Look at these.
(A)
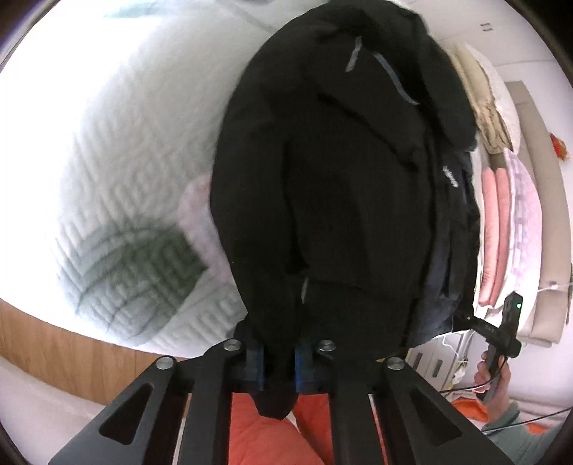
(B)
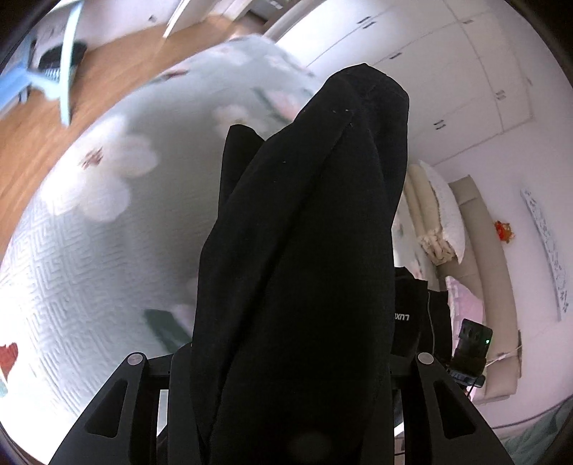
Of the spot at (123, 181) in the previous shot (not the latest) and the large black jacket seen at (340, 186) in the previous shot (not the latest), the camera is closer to the spot at (123, 181) in the previous shot (not the latest).
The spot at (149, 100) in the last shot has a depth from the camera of 305 mm.
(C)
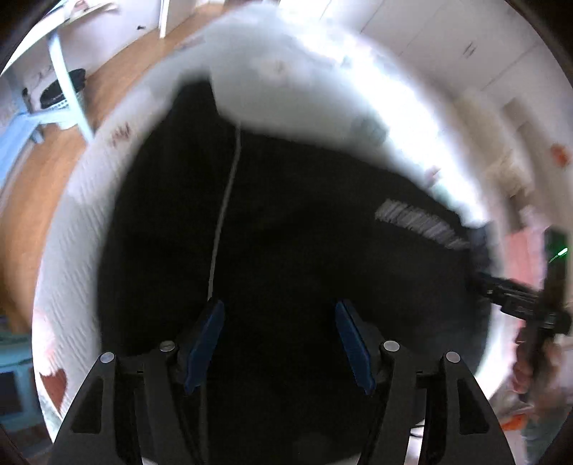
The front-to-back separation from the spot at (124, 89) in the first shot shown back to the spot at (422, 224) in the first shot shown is 141 mm.
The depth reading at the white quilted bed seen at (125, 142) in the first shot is 121 mm.
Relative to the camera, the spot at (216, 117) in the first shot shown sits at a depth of 154 mm.
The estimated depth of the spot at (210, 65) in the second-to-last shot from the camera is 450 mm.
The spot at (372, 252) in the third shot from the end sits 200 mm from the camera.
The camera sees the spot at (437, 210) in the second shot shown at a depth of 1177 mm.
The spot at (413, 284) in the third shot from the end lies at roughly 247 mm from the camera.
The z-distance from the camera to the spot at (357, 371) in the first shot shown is 64 mm.
